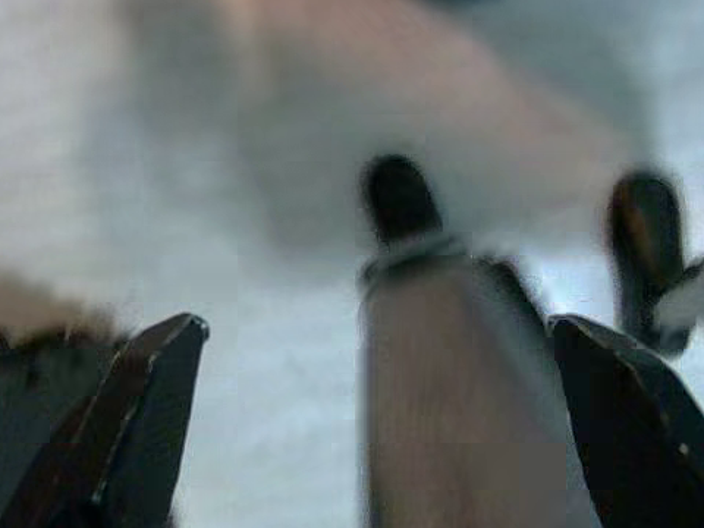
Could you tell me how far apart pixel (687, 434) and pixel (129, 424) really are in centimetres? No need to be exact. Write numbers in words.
Seven centimetres.
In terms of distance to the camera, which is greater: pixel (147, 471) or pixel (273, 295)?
Pixel (273, 295).
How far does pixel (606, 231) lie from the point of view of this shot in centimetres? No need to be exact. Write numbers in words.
Sixty-two centimetres.
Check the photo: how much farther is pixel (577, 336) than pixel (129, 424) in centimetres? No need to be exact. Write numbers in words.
Three centimetres.
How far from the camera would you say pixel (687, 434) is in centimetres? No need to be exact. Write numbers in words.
Eight centimetres.
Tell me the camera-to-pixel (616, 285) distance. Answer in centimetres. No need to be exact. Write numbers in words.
Sixty-three centimetres.
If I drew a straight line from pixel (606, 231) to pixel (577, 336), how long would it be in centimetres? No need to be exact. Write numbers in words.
Fifty-six centimetres.
